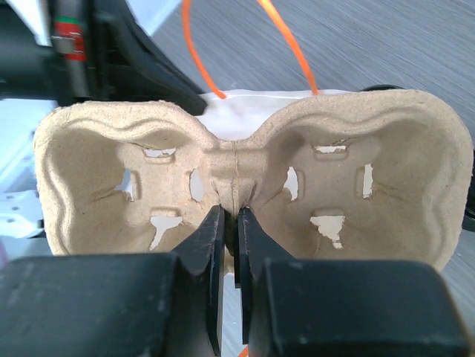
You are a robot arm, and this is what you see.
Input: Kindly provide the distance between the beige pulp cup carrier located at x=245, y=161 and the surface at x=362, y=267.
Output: ~0.102 m.
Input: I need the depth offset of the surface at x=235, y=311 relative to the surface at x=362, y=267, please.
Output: ~0.436 m.
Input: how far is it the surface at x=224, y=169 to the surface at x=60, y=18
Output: ~0.099 m.
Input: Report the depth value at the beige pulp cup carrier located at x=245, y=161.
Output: ~0.134 m.
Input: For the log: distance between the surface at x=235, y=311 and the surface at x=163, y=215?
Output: ~0.345 m.
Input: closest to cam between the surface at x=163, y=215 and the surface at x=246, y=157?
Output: The surface at x=246, y=157.
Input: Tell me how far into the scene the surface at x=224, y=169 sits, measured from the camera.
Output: ~0.135 m.
